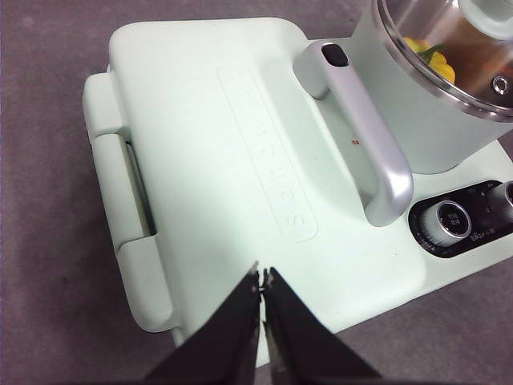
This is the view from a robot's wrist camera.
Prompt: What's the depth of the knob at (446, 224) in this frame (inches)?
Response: 11

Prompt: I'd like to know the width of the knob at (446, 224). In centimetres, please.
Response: 4

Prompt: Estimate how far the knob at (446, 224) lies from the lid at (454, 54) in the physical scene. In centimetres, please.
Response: 16

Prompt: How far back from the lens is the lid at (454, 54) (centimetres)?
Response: 33

